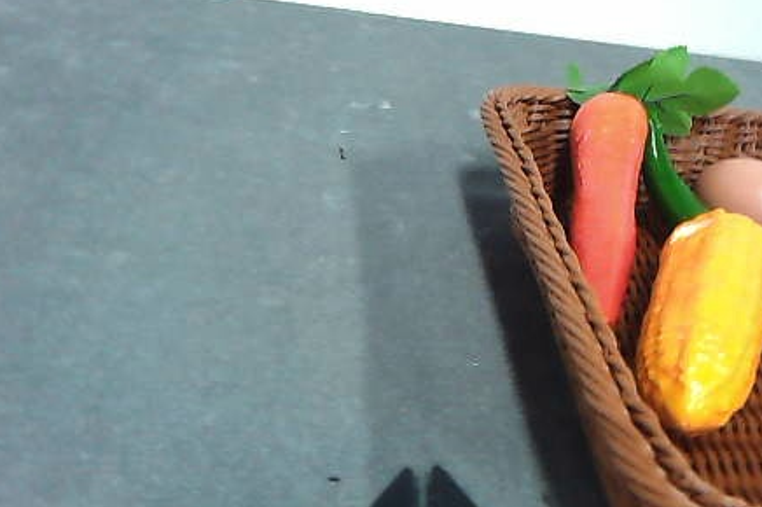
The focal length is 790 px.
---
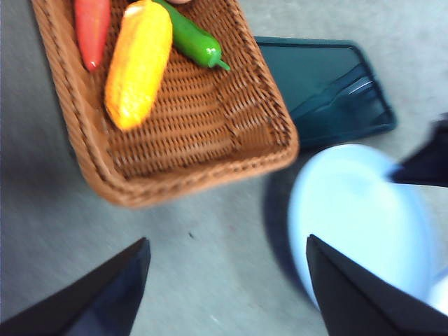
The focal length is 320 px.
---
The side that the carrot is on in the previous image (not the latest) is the right.
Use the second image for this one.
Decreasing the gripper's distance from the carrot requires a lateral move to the left.
